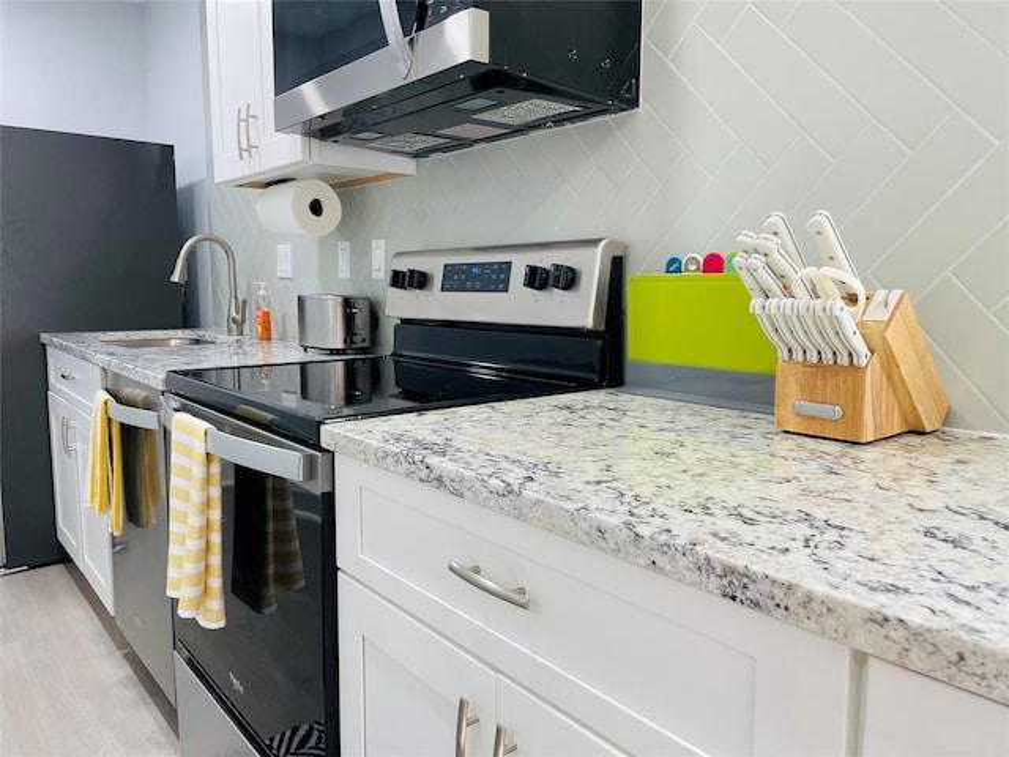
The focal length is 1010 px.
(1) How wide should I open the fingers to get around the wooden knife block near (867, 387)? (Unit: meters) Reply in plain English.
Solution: Roughly 0.14 metres.
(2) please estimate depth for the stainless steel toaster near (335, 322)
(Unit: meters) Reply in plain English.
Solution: 2.25 metres.
